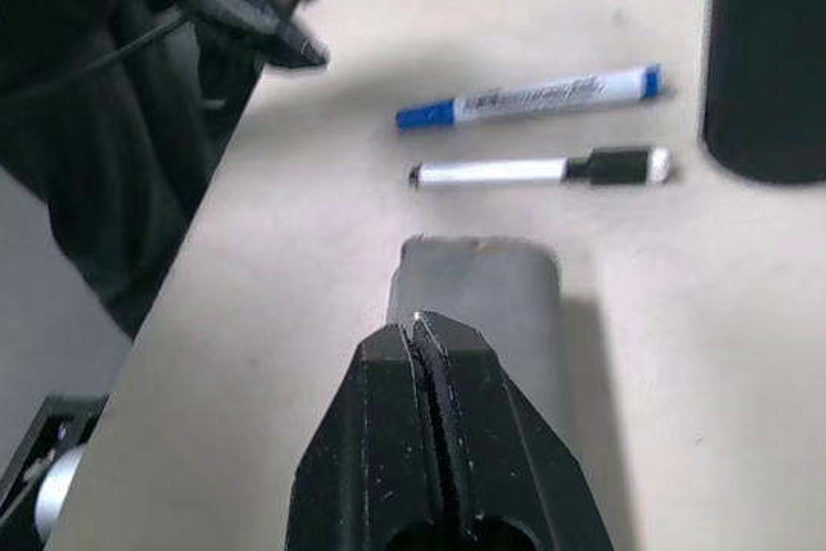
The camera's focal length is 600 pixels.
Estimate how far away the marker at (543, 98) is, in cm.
28.6
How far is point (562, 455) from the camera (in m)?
0.065
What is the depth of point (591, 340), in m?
0.206
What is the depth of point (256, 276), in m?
0.281
